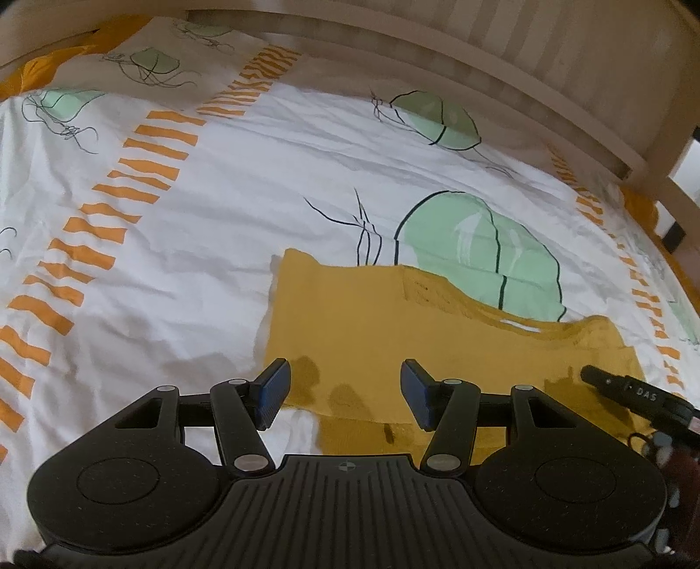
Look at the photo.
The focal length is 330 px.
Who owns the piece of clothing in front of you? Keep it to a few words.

Can't tell from the photo.

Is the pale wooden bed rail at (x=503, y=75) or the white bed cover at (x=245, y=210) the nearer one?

the white bed cover

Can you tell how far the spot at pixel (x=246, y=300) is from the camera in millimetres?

248 mm

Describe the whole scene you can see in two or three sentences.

A folded mustard-yellow garment lies on a white bed cover printed with orange stripes and green rounded shapes with dark lines. A pale curved bed rail runs along the far side. A black gripper fills the bottom of the view, and part of another dark device shows at the right edge.

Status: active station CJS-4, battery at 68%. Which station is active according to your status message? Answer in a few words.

Station CJS-4

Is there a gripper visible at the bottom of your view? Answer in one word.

Yes

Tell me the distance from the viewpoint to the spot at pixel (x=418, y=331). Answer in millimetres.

271 mm

